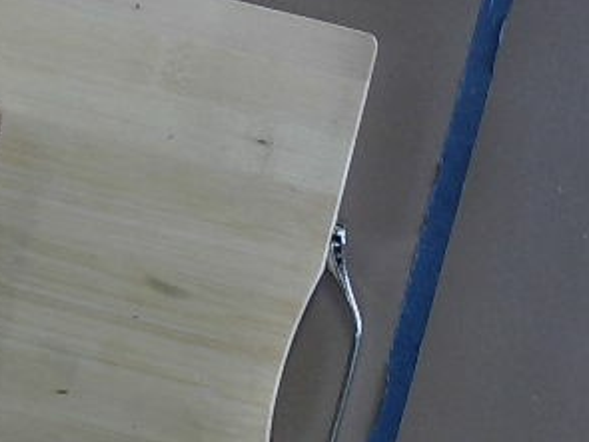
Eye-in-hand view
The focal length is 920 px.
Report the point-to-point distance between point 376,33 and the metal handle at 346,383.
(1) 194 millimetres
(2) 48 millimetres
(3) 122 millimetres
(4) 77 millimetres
(3) 122 millimetres
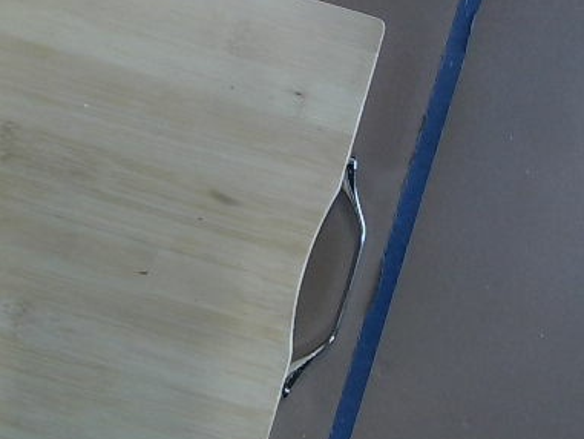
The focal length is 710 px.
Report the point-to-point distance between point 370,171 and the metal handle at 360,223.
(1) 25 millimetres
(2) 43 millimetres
(1) 25 millimetres
